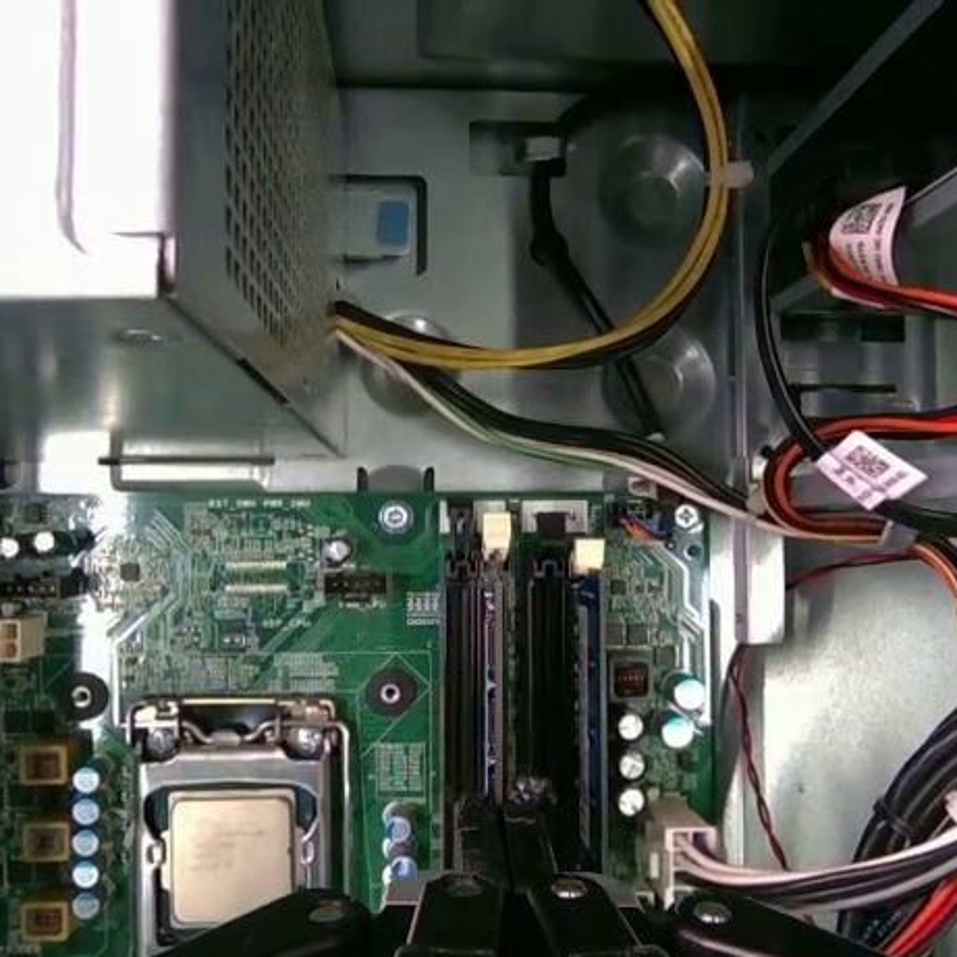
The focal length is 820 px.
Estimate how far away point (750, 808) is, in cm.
21.5
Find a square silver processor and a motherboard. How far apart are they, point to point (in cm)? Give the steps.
Square silver processor: pixel (229, 839), depth ≈ 19.4 cm
Motherboard: pixel (94, 725), depth ≈ 19.8 cm
Difference in the image plane ≈ 4.3 cm
Depth difference = 19.8 - 19.4 = 0.4 cm
Distance = sqrt(difference in the image plane^2 + depth difference^2) = sqrt(4.3^2 + 0.4^2) = 4.3 cm
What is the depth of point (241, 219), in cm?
8.9
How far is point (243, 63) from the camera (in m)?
0.092
